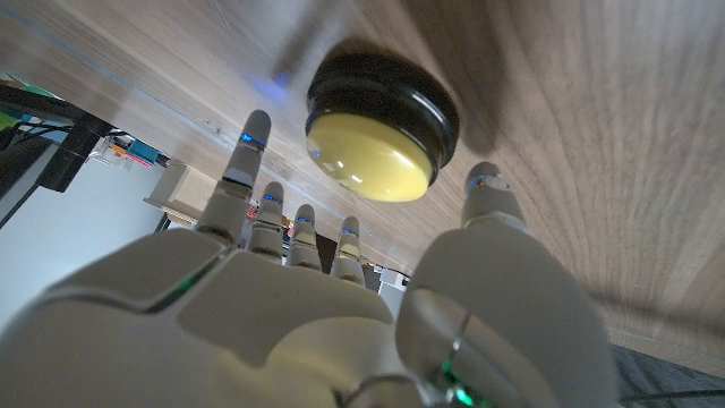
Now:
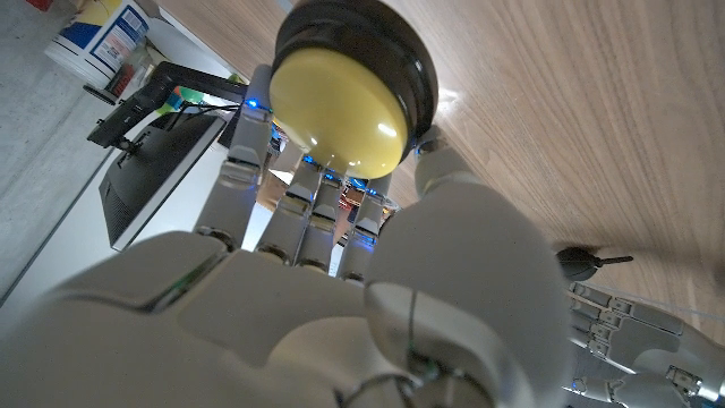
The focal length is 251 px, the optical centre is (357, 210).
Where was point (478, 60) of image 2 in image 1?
[281, 113]
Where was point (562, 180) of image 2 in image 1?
[426, 225]
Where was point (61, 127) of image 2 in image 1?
out of view
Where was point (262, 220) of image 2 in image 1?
hidden
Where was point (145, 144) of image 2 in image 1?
out of view
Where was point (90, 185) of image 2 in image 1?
out of view
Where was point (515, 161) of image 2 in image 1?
[378, 206]
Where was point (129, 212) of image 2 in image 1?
out of view
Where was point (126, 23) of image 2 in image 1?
out of view
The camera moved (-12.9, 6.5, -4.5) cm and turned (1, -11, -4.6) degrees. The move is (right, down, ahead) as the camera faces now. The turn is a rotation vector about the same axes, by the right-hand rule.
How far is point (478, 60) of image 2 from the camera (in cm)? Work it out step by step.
Same point in image 1: (281, 113)
Lens distortion: small, but non-square pixels can throw off triangulation
Estimated depth ≈ 23.7 cm
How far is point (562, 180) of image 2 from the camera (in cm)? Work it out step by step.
Same point in image 1: (426, 225)
Lens distortion: small
Corrected for the turn = (426, 225) rotated by (-1, 11, 4.6) degrees = (480, 239)
Disparity in x = 480 − 562 = -82 px
Pixels from centre = 480 − 357 = 123 px
Depth = (focal length × move right − pixels from centre × move ahead) / disparity = (251 × (-12.9) − 123 × (-4.5)) / (-82) = (-3237.9 − (-553.5)) / (-82) = -2684.4 / (-82) = 32.7 cm
